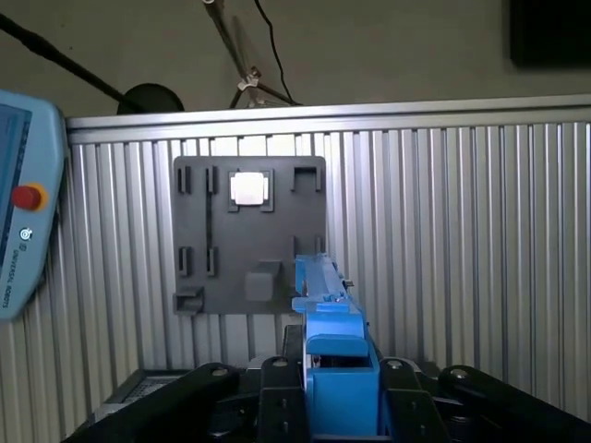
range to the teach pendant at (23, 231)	0.471 m
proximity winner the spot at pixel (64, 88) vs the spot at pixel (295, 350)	The spot at pixel (295, 350)
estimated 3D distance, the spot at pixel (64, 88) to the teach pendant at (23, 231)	1.111 m
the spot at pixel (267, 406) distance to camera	0.095 m
